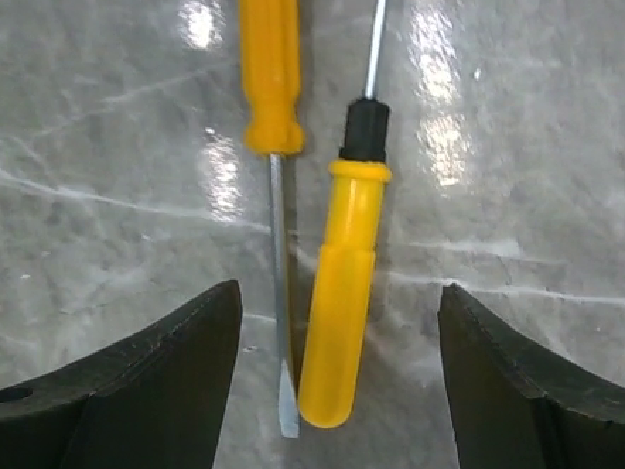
Figure out the length of the yellow handle at [340, 301]. Measure in m. Answer in a sentence. Lengthwise, the yellow handle at [340, 301] comes in at around 0.080m.
Teleop here, how wide is the yellow handle at [340, 301] so I can set the jaws, in m? Answer in a sentence. In reality, the yellow handle at [340, 301] is 0.016m wide.
